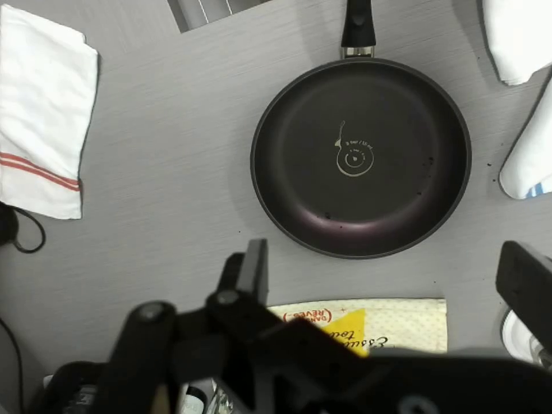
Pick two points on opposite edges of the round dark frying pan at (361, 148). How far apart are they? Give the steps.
Actual size: about 31.4 cm
Opposite edges: (297, 241), (424, 75)
Size in pixels = sqrt((424 - 297)^2 + (241 - 75)^2) = 209 px
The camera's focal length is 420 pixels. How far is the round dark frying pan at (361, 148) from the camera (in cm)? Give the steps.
Distance from the camera = focal length * actual size / size in pixels = 420 * 31.4 / 209 = 63.1 cm
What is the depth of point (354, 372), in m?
0.082
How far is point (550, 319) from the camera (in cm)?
12.8
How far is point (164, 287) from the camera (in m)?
0.844
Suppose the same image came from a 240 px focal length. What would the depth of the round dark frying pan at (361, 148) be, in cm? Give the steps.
Distance from the camera = focal length * actual size / size in pixels = 240 * 31.4 / 209 = 36.1 cm
